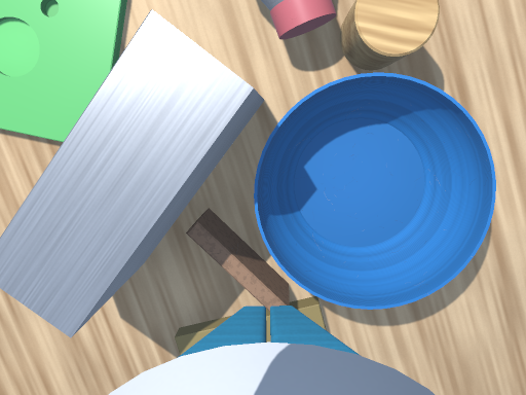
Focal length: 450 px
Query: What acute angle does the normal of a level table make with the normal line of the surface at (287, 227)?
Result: 60°
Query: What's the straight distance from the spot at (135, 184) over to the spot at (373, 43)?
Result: 11.4 cm
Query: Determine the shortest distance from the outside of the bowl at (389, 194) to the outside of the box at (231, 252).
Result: 1.6 cm
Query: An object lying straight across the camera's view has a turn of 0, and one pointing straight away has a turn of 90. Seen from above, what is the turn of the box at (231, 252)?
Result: 44°
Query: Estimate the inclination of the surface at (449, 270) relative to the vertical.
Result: 10°
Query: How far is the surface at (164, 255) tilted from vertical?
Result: 90°
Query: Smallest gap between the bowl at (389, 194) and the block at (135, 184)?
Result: 1.4 cm
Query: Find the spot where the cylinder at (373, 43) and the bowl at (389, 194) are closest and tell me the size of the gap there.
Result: 0.6 cm
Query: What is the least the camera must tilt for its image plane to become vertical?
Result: 80°
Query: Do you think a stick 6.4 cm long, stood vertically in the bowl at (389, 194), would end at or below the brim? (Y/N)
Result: N
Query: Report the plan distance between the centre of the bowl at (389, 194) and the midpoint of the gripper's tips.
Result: 4.9 cm
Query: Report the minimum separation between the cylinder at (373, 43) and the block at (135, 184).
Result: 4.9 cm
